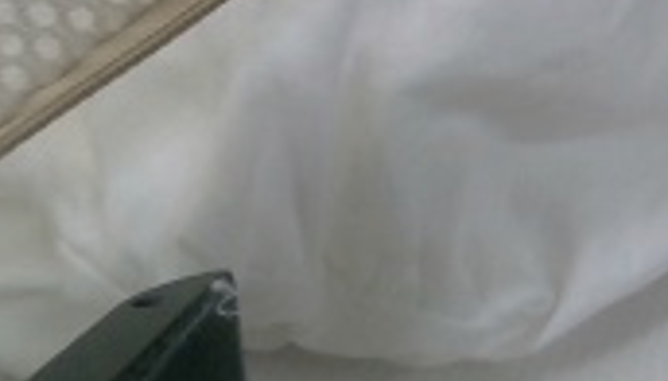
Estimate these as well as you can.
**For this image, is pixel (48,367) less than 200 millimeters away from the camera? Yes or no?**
Yes.

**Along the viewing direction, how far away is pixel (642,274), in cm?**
18.6 centimeters.

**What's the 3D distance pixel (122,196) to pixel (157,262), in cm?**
1.3 centimeters.

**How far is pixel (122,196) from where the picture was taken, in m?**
0.150 meters.

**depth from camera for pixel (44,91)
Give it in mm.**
118 millimeters.

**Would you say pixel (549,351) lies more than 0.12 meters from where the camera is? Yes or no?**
Yes.

